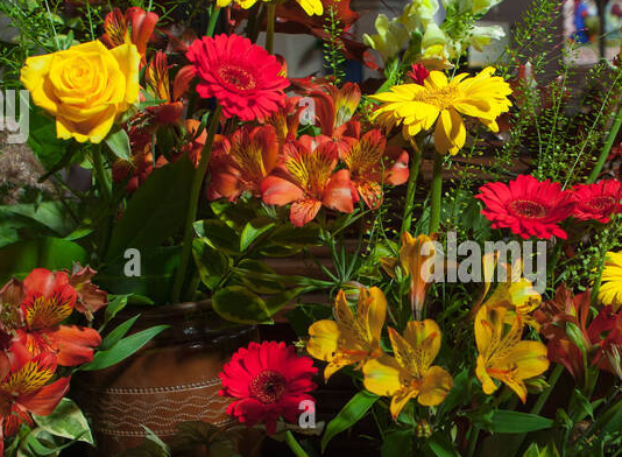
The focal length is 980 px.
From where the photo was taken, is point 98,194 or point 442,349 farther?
point 98,194

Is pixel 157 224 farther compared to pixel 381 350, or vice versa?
pixel 157 224

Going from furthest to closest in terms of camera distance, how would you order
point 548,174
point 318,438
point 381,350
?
point 318,438
point 548,174
point 381,350

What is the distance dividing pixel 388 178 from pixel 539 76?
209 mm

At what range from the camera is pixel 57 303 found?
2.16ft

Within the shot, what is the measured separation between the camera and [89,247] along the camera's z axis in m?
0.82

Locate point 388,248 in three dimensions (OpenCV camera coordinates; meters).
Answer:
(0.05, 0.01, 0.70)

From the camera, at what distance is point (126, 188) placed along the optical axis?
2.72 feet

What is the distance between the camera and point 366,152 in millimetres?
695

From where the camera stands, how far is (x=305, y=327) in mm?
766

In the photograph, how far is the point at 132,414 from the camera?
0.77 meters

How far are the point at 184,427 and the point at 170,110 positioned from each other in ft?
0.77

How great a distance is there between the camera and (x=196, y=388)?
2.54 feet

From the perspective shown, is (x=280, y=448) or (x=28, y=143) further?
(x=280, y=448)

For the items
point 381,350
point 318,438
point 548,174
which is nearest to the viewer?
point 381,350

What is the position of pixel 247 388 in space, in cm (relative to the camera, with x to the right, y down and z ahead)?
(-4, 11, 68)

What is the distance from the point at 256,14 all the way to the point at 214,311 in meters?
0.24

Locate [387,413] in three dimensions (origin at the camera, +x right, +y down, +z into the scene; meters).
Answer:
(0.06, 0.14, 0.74)

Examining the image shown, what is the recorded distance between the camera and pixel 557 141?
74 cm

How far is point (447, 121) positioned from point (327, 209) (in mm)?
140

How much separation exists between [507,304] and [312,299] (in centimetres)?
44

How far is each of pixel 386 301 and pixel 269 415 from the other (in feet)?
0.38

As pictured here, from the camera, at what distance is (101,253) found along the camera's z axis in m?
0.80
